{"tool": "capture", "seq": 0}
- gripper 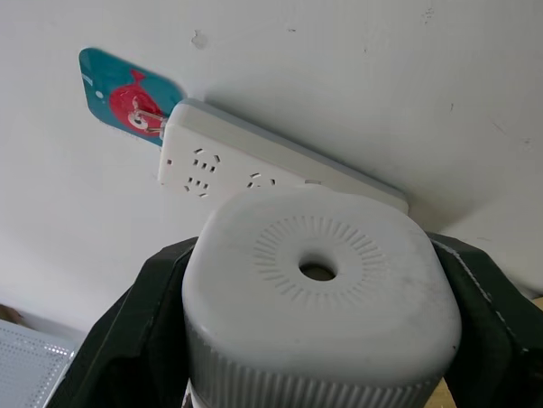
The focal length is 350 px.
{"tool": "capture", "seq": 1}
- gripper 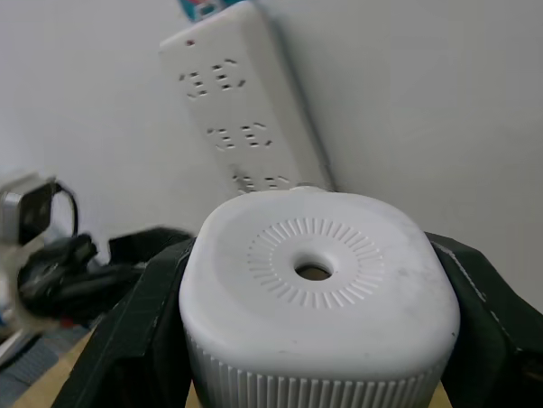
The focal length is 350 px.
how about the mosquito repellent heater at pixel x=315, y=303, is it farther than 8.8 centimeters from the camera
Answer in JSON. {"result": false}
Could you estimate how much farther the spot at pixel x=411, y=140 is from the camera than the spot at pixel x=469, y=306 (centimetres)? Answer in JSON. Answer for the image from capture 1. {"result_cm": 15.2}
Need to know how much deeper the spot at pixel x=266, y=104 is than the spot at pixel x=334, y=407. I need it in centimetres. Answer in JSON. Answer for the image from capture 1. {"result_cm": 16.0}
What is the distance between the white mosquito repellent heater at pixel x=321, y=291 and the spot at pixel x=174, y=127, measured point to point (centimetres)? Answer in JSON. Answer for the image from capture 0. {"result_cm": 18.5}
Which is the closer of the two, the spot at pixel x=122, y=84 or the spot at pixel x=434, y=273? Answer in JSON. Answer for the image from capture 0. {"result": "spot at pixel x=434, y=273"}
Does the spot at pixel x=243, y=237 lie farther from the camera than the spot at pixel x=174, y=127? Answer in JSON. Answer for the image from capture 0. {"result": false}
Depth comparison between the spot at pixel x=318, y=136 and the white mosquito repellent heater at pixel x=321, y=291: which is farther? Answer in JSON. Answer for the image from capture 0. {"result": "spot at pixel x=318, y=136"}
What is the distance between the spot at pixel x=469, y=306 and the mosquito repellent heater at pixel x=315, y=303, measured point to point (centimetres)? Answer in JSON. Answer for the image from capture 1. {"result_cm": 2.8}
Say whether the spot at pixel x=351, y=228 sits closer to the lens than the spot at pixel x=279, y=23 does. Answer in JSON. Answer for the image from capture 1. {"result": true}
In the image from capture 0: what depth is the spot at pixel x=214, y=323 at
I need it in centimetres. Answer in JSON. {"result_cm": 6.1}
